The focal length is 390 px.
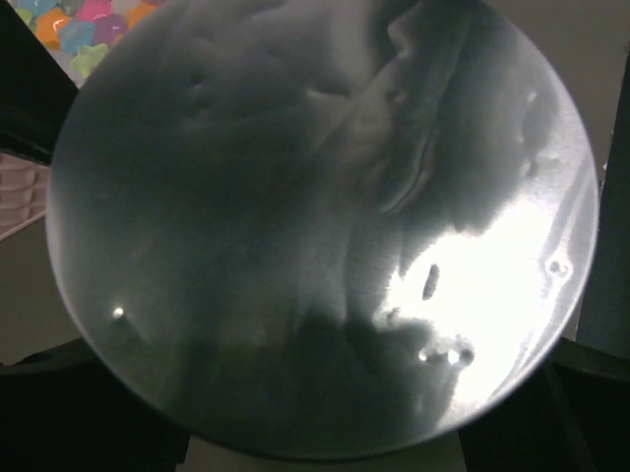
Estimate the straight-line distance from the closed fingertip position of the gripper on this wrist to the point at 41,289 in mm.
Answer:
125

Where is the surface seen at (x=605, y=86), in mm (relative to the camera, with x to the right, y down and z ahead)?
(132, -70, 176)

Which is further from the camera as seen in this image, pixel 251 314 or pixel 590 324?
pixel 590 324

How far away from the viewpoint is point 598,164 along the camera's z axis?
16.4cm

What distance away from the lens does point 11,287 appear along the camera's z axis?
16.9cm

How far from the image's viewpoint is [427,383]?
0.171 ft

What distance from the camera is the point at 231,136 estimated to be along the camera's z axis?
62 millimetres

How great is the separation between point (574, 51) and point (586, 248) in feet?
0.58

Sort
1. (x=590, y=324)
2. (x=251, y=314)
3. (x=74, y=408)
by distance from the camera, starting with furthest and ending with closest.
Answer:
(x=590, y=324), (x=251, y=314), (x=74, y=408)

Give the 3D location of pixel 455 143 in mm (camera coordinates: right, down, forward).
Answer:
(21, -15, 60)

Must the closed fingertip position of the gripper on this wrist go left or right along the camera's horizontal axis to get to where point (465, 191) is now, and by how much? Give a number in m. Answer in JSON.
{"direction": "right", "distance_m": 0.021}

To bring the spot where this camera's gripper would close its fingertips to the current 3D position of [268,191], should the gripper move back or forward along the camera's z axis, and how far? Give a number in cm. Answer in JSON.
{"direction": "back", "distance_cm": 9.0}

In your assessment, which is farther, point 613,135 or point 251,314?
point 613,135

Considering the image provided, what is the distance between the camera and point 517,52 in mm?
63

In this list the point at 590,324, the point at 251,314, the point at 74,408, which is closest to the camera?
the point at 74,408

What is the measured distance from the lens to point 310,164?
6.0 cm

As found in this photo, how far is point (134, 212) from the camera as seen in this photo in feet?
0.19

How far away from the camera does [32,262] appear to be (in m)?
0.17

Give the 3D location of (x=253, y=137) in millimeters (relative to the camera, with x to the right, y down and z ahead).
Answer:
(-11, -16, 62)

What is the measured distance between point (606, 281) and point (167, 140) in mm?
181

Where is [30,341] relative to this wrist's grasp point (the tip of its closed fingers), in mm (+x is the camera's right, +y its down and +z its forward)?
(-124, 25, 12)

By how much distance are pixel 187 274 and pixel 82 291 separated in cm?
1.5

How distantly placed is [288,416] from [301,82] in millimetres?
51

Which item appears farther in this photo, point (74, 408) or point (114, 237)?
point (114, 237)

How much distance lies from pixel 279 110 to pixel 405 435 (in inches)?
2.03

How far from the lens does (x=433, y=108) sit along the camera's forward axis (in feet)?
0.20
